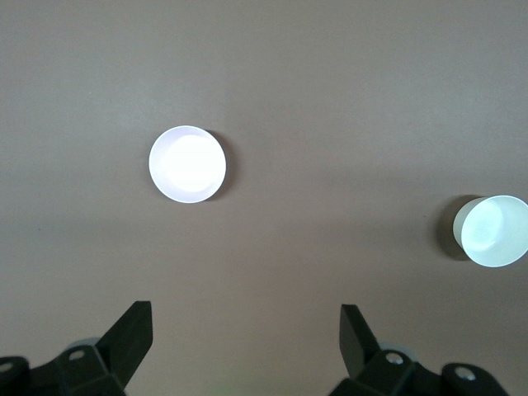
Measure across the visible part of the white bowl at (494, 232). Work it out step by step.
Actual size ≈ 11.3 cm
Opposite edges: (490, 196), (490, 266)
Size in the image = 266 - 196 = 70 px
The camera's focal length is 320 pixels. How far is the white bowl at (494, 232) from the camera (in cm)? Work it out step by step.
Distance from the camera = focal length × actual size / size in the image = 320 × 11.3 / 70 = 51.7 cm
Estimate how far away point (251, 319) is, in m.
0.588
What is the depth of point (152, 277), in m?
0.576
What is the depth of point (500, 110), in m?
0.512
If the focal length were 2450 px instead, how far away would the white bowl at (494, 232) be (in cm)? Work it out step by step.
Distance from the camera = focal length × actual size / size in the image = 2450 × 11.3 / 70 = 395.5 cm
